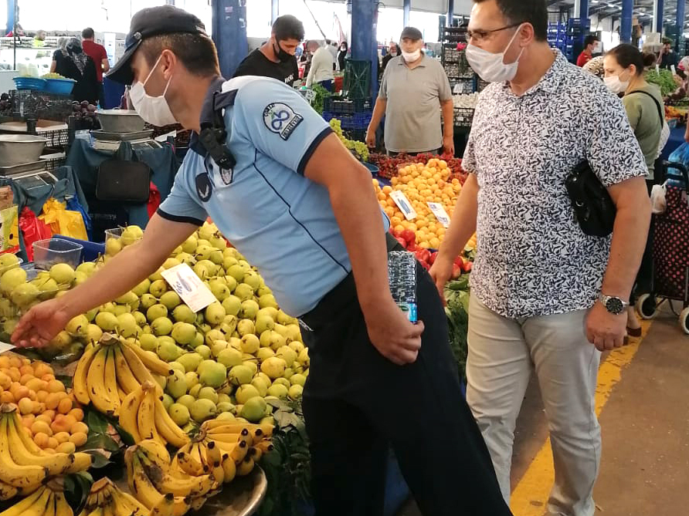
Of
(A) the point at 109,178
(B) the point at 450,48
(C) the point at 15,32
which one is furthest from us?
(C) the point at 15,32

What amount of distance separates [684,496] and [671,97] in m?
12.4

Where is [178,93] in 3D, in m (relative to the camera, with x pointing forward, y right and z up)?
(1.86, -0.39, 0.39)

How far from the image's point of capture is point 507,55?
2417 mm

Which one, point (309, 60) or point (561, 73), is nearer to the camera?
point (561, 73)

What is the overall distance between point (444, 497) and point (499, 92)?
139 cm

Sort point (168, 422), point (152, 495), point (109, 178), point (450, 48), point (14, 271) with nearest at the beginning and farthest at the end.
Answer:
point (152, 495), point (168, 422), point (14, 271), point (109, 178), point (450, 48)

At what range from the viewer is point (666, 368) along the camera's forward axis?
491cm

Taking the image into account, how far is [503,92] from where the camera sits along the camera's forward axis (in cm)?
260

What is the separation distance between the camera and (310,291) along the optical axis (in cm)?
182

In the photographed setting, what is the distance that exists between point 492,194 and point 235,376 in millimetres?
1033

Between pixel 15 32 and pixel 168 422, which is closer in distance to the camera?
pixel 168 422

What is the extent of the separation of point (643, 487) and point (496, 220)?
5.56ft

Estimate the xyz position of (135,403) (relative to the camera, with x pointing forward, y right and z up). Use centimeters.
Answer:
(215, -57, -39)

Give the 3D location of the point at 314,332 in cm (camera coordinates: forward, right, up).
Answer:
(187, -7, -18)

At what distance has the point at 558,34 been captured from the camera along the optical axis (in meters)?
12.6

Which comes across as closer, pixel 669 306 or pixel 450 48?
pixel 669 306

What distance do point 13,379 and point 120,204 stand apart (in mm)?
3594

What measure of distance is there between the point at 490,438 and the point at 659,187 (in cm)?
346

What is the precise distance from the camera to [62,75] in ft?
32.9

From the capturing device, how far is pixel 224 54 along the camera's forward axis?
7.83 meters

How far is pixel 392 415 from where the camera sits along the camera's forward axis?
1.81m

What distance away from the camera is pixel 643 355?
5.14m
